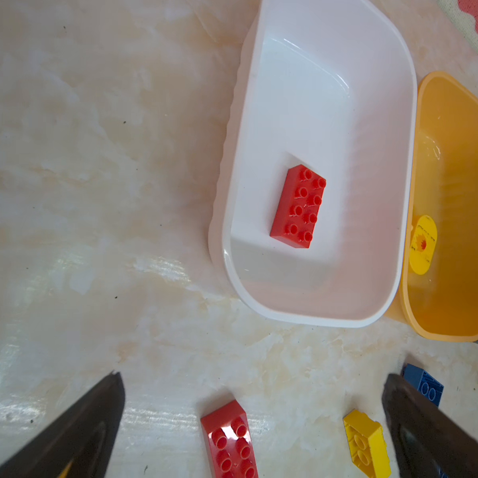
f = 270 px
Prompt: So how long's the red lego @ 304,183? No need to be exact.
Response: 7 cm

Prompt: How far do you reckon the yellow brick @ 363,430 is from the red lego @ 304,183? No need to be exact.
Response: 23 cm

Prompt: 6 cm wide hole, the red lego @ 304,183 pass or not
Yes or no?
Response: Yes

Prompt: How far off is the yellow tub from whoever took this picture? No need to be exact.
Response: 33 cm

